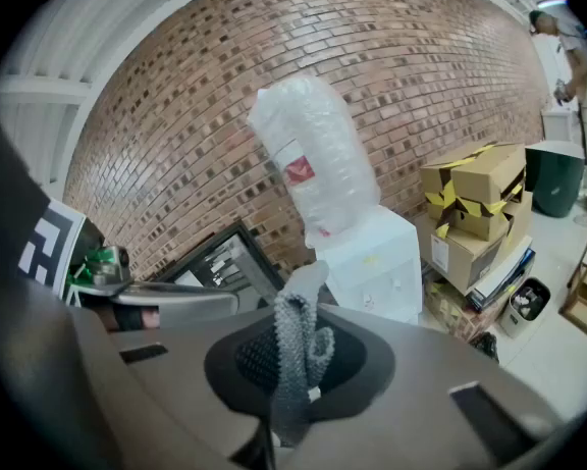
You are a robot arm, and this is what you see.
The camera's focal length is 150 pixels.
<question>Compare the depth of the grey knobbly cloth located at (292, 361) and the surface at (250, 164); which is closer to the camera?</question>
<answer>The grey knobbly cloth located at (292, 361).</answer>
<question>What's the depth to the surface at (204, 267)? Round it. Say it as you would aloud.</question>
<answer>Fifty-one centimetres.</answer>
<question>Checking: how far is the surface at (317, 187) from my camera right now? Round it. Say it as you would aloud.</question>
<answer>Thirty-six centimetres.</answer>
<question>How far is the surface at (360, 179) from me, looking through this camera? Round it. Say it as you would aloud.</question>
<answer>Thirty-five centimetres.</answer>
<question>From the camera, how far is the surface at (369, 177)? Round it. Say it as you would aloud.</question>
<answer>Thirty-six centimetres.</answer>
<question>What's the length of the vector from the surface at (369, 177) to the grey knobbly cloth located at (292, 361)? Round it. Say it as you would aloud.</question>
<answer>Forty-one centimetres.</answer>
